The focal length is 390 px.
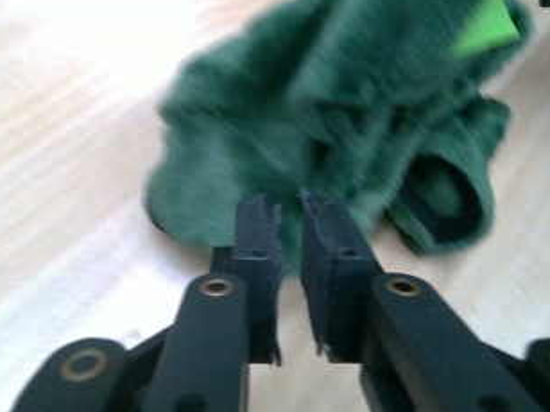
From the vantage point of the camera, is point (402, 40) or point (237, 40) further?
point (237, 40)

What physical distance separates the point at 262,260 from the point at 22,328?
12.6cm

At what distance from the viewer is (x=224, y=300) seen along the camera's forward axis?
0.065 meters

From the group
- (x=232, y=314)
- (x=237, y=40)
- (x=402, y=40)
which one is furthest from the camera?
(x=237, y=40)

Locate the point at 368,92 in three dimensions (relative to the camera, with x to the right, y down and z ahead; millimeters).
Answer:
(33, -40, 140)

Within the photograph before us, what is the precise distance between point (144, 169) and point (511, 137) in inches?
7.76

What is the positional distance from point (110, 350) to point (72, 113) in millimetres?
169

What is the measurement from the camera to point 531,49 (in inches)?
10.09

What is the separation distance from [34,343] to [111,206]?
0.206 feet

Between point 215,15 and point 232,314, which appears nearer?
point 232,314

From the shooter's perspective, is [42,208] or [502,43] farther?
[42,208]

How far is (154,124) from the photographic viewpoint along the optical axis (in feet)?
0.635

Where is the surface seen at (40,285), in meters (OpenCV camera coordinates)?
(-0.096, 0.033, 0.152)

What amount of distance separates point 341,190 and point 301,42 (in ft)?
0.202

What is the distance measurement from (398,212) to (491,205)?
35mm

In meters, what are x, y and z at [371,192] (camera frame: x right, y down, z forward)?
(0.038, -0.005, 0.156)

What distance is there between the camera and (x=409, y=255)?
183mm

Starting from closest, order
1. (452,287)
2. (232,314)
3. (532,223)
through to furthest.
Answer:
(232,314) → (452,287) → (532,223)

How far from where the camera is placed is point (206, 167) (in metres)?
0.145

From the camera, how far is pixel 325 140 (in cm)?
14.9

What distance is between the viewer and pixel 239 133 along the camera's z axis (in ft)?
0.478

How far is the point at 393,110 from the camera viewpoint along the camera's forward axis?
0.492 ft

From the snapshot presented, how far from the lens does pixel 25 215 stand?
163mm
